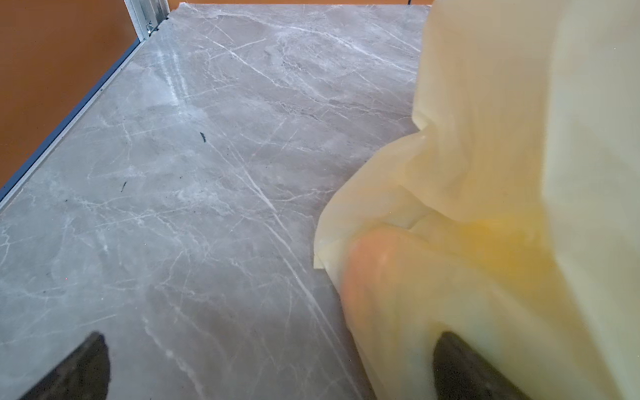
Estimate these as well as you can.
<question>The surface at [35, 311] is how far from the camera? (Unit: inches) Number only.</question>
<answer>6.7</answer>
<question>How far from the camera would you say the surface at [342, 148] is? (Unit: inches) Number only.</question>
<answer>9.6</answer>
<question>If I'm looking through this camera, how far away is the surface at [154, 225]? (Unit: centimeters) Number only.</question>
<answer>20.2</answer>
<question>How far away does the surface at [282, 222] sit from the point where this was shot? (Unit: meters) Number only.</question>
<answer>0.206</answer>
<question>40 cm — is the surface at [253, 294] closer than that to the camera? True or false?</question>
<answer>True</answer>
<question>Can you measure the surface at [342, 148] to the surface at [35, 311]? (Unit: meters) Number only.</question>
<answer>0.207</answer>
